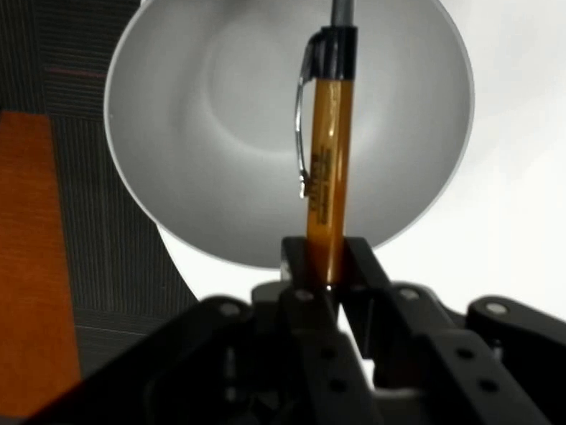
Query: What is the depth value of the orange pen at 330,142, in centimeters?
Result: 15.5 cm
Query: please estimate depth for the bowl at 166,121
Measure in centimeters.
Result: 29.3 cm
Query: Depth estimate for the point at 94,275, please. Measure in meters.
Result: 1.435 m
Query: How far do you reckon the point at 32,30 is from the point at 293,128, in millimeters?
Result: 921 mm
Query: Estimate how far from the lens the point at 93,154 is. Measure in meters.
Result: 1.196 m
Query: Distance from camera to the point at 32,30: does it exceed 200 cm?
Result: no
